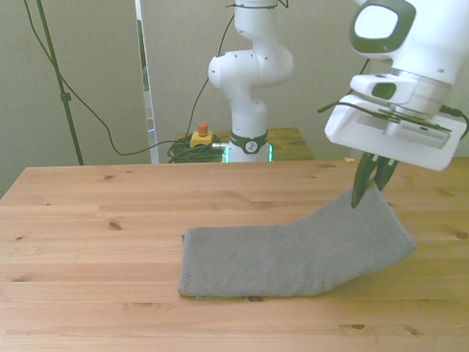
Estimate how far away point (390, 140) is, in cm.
56.7
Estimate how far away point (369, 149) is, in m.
0.576
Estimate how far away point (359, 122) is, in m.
0.558
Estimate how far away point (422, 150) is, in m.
0.571
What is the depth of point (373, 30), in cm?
54.6
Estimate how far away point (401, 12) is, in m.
0.515
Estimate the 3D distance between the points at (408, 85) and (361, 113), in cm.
6.9
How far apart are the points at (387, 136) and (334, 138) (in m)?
0.078
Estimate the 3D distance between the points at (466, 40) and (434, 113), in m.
0.098
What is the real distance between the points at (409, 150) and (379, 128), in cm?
6.3
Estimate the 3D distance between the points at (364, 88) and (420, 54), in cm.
8.1
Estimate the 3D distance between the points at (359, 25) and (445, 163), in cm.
25.0
